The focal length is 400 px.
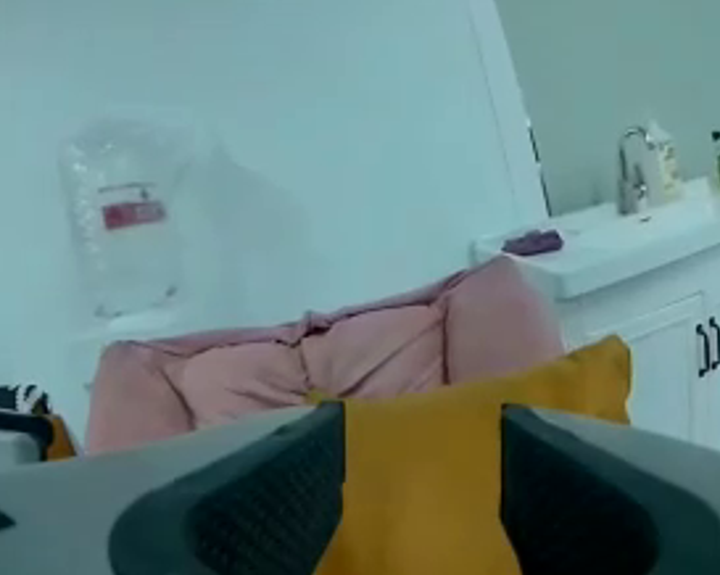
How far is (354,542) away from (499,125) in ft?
3.615

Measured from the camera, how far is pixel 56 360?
1314mm

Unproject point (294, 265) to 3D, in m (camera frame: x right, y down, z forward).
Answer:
(-0.195, -0.063, 1.184)

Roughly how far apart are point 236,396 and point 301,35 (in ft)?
3.375

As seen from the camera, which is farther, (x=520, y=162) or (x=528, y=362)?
(x=520, y=162)

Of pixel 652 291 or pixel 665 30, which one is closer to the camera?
pixel 652 291

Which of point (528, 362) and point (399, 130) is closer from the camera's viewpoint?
point (528, 362)

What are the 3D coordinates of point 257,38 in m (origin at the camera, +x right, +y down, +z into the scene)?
(-0.336, -0.743, 1.058)

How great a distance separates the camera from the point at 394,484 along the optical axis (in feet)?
1.076

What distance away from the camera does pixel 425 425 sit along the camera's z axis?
347 mm

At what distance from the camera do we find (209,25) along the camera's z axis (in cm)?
105.7

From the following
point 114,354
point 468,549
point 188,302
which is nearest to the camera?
point 468,549

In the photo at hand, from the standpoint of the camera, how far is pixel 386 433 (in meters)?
0.371

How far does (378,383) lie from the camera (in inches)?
20.74

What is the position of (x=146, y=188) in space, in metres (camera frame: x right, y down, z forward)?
(-0.542, -0.230, 0.935)

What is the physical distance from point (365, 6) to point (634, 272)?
1.047 meters

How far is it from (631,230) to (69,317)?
180.0cm

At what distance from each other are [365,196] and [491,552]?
0.992m

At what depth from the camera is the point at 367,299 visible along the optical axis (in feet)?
3.909

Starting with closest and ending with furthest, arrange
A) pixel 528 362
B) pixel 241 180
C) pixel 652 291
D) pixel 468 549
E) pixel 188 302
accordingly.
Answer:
pixel 468 549
pixel 528 362
pixel 652 291
pixel 188 302
pixel 241 180

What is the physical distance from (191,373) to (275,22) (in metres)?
1.035

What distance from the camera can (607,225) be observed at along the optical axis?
102.2 centimetres

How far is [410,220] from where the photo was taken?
1139mm
